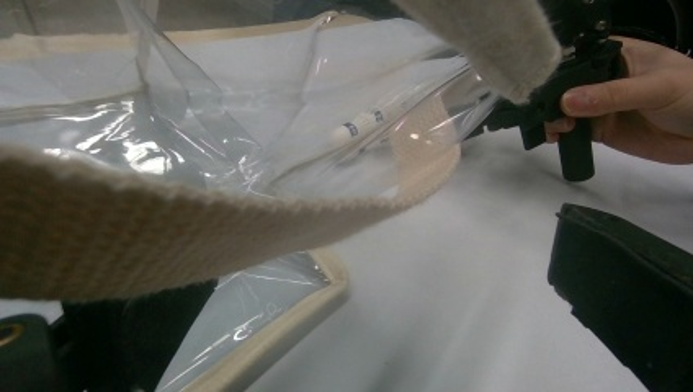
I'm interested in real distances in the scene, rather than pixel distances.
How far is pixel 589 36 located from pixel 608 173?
0.160 m

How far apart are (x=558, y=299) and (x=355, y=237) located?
0.407ft

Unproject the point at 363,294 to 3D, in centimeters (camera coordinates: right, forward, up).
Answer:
(0.9, 18.5, -5.1)

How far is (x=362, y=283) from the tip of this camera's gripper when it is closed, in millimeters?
86

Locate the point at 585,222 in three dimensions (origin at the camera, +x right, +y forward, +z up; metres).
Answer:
(0.052, 0.077, -0.006)

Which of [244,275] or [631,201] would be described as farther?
[631,201]

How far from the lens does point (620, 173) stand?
34.4 centimetres

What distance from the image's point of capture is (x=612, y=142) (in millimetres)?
280

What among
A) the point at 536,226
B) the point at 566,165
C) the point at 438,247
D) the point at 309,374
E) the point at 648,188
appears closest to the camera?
the point at 309,374

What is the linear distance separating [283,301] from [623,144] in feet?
0.932

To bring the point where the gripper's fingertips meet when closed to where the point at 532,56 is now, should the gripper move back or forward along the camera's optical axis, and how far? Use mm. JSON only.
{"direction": "back", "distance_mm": 66}

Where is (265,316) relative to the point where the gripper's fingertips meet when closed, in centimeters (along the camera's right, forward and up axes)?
(-4.7, 4.7, -4.7)

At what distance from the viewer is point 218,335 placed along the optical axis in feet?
0.493

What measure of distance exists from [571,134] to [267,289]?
256mm

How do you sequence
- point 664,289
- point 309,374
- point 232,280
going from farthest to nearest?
point 232,280 > point 309,374 > point 664,289

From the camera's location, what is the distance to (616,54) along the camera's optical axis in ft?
0.776

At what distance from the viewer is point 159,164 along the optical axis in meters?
0.226

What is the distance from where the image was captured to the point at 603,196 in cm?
30.7

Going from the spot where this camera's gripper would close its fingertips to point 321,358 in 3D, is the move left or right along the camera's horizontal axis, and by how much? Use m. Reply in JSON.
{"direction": "left", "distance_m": 0.021}

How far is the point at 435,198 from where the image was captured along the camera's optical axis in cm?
25.9

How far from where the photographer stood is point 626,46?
245mm

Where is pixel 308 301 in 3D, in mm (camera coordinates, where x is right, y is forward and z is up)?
(-18, 167, -50)

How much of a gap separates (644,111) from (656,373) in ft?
0.832

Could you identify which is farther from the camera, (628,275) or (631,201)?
(631,201)

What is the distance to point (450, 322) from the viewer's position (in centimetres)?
18.1

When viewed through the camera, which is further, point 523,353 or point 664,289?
point 523,353
